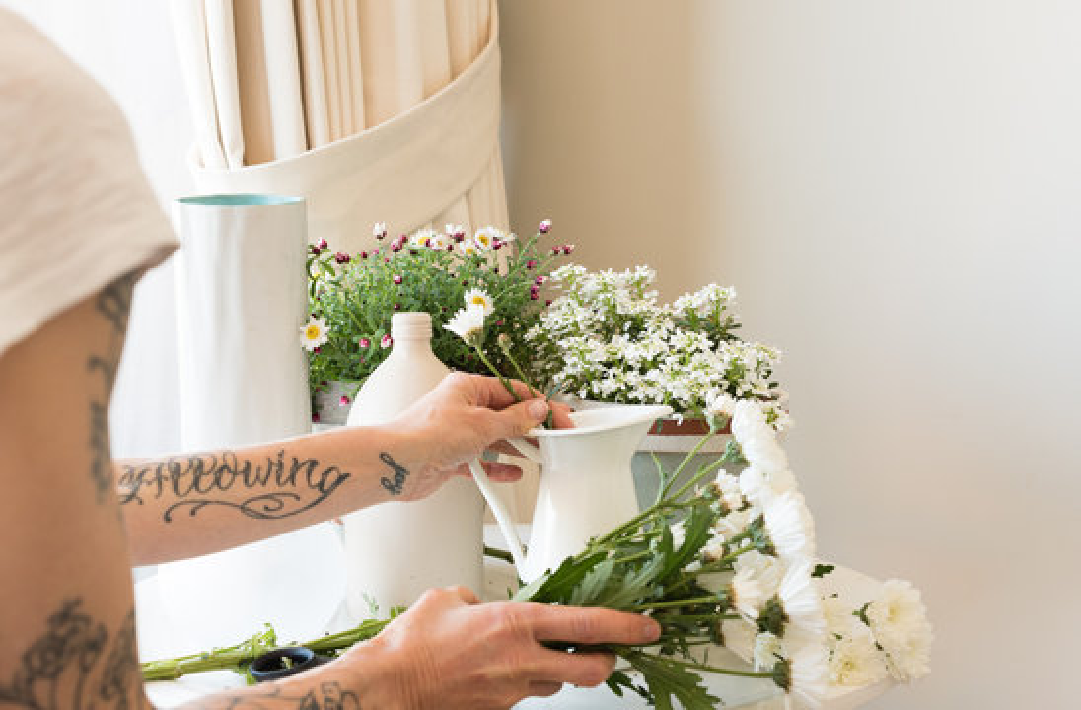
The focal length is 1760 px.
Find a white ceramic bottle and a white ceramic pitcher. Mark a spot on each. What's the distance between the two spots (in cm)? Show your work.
White ceramic bottle: pixel (425, 523), depth ≈ 147.2 cm
White ceramic pitcher: pixel (576, 484), depth ≈ 140.0 cm
Offset across the image ≈ 13.1 cm
Depth offset = 147.2 - 140.0 = 7.2 cm
Straight-line distance = √(offset across the image² + depth offset²) = √(13.1² + 7.2²) = 14.9 cm
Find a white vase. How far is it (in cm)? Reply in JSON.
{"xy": [247, 405], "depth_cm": 152.7}
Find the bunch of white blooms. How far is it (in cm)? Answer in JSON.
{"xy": [651, 346], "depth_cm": 156.5}
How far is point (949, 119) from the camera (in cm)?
192.9
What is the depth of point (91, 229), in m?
0.930
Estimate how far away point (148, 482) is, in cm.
140.0
